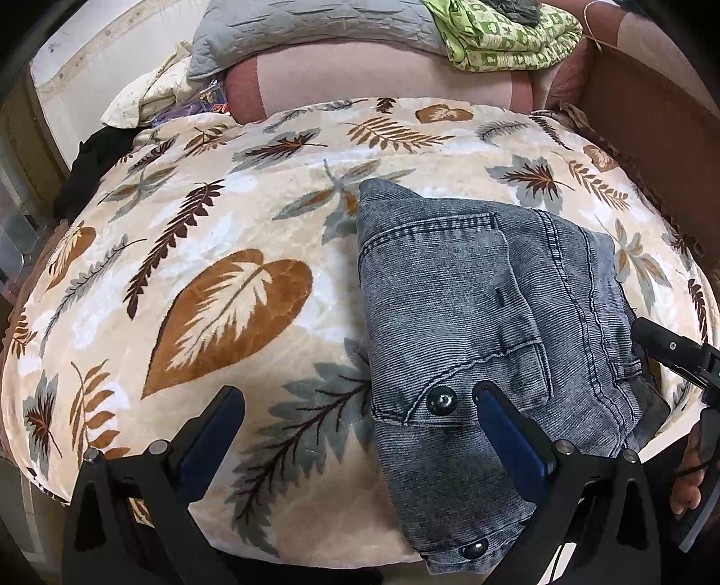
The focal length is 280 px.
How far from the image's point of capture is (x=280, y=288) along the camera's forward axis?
21.4 cm

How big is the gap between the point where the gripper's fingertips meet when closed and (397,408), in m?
0.024

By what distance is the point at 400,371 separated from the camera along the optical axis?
133 millimetres

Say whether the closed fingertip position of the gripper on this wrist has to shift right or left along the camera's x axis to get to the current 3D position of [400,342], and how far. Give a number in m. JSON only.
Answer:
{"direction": "right", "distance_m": 0.021}

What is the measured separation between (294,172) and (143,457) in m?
0.344

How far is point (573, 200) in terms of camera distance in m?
0.280

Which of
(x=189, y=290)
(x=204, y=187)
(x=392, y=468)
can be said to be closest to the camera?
(x=392, y=468)

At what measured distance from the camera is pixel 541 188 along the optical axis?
0.965 feet

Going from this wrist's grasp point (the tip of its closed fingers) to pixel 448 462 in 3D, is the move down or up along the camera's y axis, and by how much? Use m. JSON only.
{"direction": "down", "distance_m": 0.039}

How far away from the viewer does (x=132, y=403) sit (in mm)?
155

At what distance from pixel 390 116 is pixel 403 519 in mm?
566

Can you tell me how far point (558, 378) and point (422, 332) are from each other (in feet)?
0.265

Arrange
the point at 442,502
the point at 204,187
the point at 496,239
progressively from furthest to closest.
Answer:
the point at 204,187 → the point at 496,239 → the point at 442,502

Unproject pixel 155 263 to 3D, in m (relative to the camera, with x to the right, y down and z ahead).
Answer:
(-0.222, -0.050, 0.240)

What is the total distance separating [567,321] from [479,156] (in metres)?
0.310

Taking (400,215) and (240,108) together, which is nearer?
(400,215)

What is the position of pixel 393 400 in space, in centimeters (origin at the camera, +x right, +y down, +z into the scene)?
(1.7, 4.5, 13.1)

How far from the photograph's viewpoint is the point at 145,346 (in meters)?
0.183

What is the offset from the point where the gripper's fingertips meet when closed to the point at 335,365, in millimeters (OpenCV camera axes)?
(-15, 1, 45)

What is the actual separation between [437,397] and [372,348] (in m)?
0.045

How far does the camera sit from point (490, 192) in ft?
0.930

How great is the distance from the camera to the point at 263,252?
24.0cm

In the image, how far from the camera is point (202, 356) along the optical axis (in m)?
0.178

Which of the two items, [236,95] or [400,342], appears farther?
[236,95]

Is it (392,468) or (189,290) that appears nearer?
(392,468)

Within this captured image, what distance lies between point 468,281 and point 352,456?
0.122 m

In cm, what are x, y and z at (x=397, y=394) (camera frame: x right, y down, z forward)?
(1.9, 4.2, 13.0)
